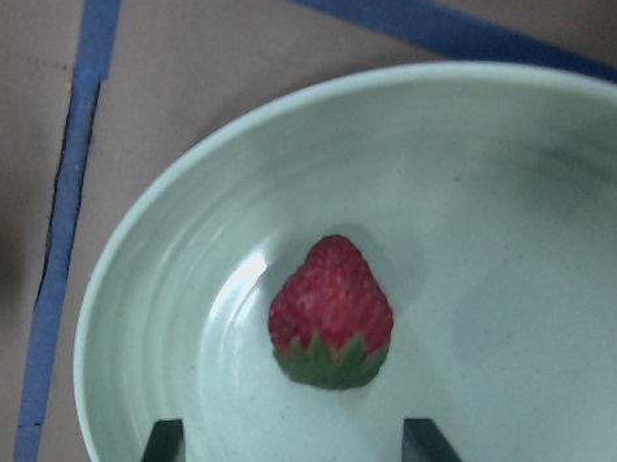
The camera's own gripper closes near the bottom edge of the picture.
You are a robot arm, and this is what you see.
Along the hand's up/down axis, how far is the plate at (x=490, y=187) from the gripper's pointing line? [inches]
You need 2.7in up.
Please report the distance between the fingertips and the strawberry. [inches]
approx 1.4in
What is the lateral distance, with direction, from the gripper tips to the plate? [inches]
1.8in to the right or so.
